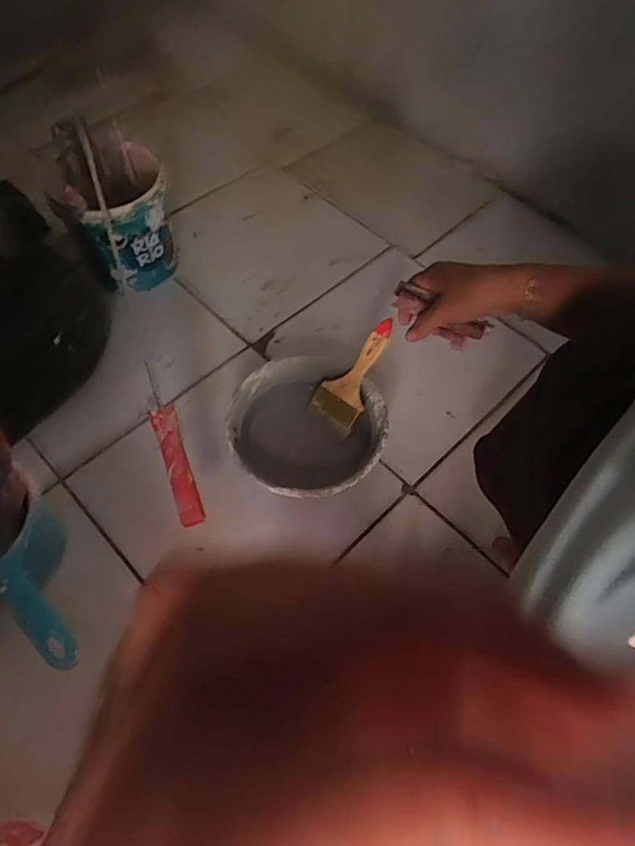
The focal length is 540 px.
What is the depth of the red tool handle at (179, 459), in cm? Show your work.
Opposite edges: (160, 407), (196, 526)
Real size parallel to the image plane ≈ 14.2 cm
Size in pixels = √((196 − 160)² + (526 − 407)²) = 124 px
Distance = focal length × real size / size in pixels = 540 × 14.2 / 124 = 61.8 cm
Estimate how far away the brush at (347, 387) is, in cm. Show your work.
Opposite edges: (392, 318), (328, 418)
Real size parallel to the image plane ≈ 15.9 cm
Size in pixels = √((392 − 328)² + (418 − 318)²) = 119 px
Distance = focal length × real size / size in pixels = 540 × 15.9 / 119 = 72.2 cm
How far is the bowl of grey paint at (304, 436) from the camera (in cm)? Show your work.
Opposite edges: (226, 424), (388, 424)
Real size parallel to the image plane ≈ 21.7 cm
Size in pixels = 388 − 226 = 162 px
Distance = focal length × real size / size in pixels = 540 × 21.7 / 162 = 72.3 cm
